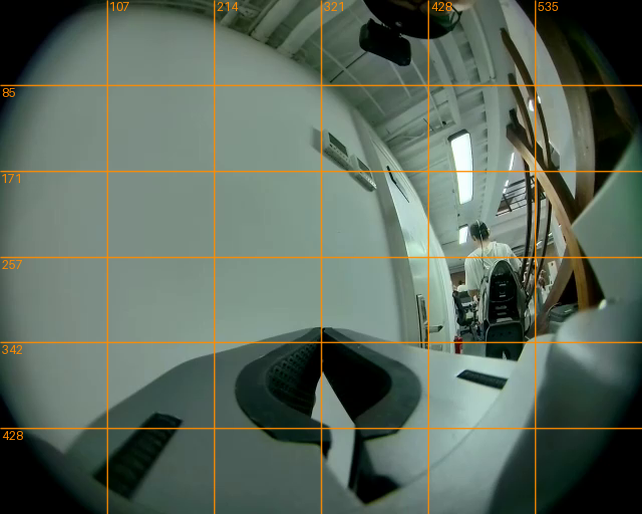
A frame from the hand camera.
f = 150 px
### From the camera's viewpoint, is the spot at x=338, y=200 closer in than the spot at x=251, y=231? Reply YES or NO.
NO

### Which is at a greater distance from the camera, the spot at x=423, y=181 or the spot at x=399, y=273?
The spot at x=423, y=181

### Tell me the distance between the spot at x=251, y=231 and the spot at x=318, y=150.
9.6 in

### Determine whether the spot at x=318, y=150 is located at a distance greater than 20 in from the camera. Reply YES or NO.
NO

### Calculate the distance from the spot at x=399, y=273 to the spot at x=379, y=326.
7.3 in

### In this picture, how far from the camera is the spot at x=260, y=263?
5.4 in

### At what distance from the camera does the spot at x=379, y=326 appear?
10.0 in

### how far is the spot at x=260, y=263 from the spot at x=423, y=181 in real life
101.0 in

